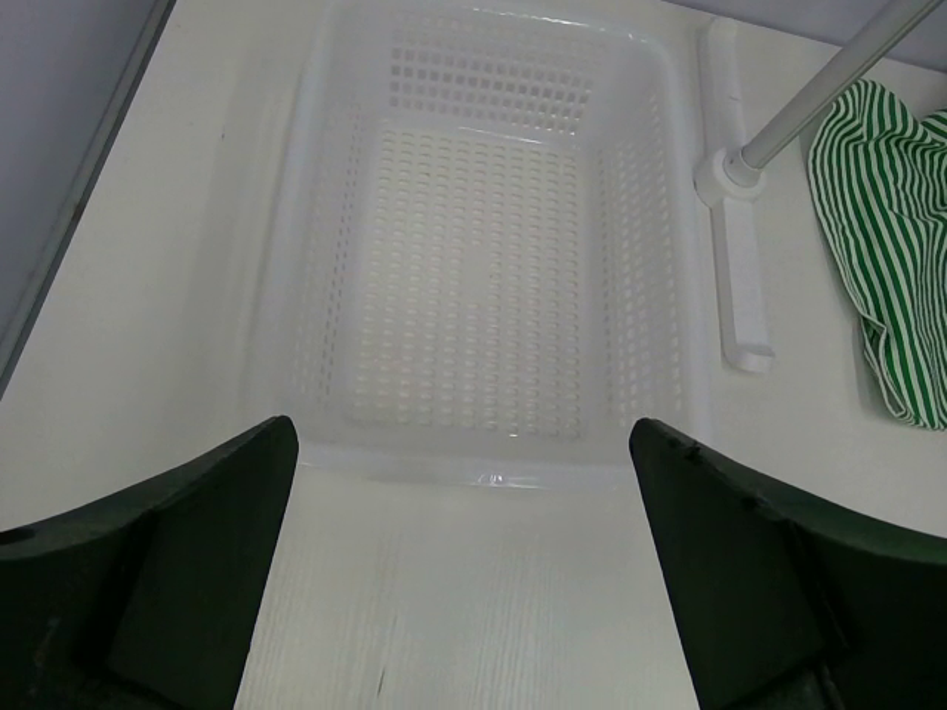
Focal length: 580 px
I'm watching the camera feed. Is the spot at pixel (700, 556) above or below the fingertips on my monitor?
below
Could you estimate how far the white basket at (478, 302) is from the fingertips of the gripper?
309 mm
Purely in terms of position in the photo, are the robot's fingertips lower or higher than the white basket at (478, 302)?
lower
